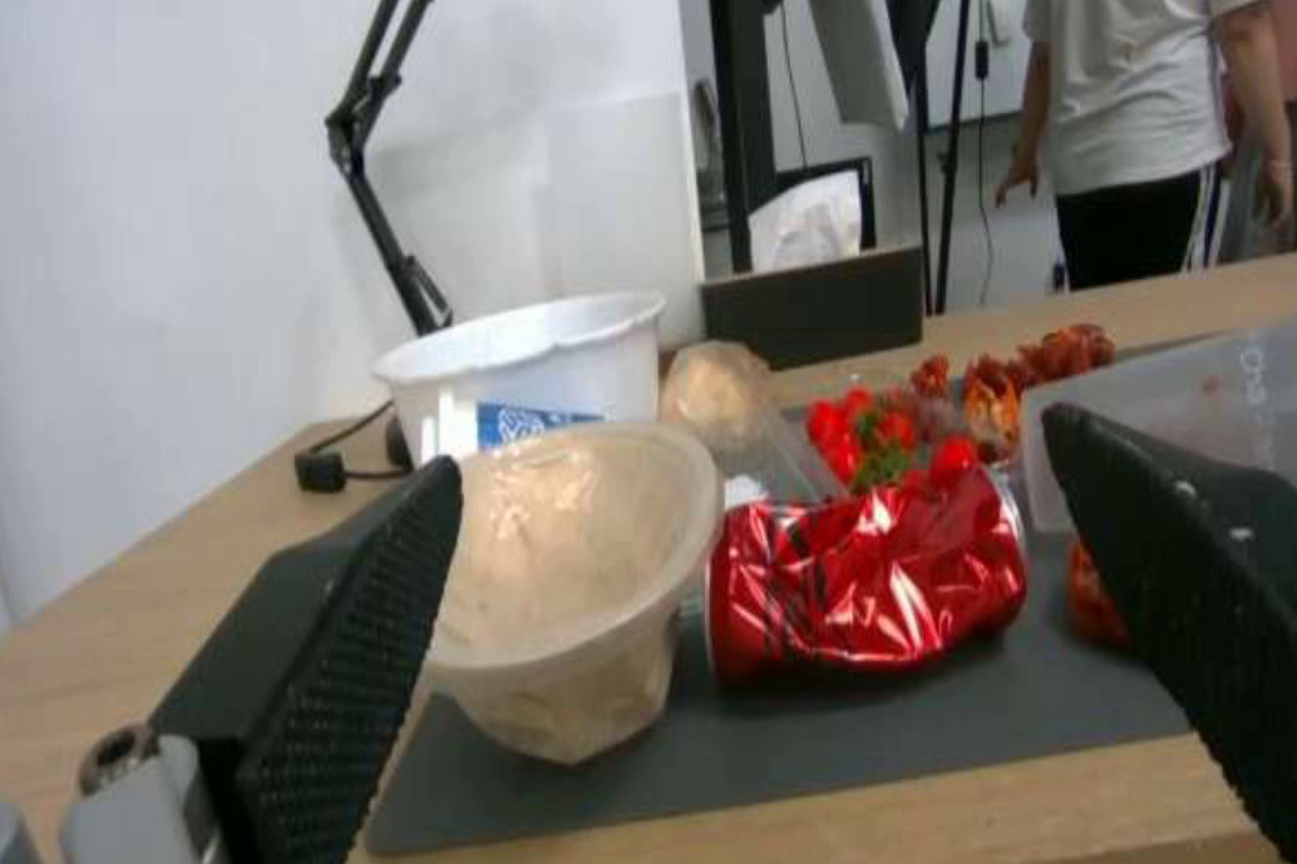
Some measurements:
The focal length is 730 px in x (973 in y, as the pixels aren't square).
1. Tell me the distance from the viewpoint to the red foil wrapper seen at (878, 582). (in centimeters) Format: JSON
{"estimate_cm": 30.2}
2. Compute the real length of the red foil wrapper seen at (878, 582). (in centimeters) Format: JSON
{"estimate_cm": 12.8}
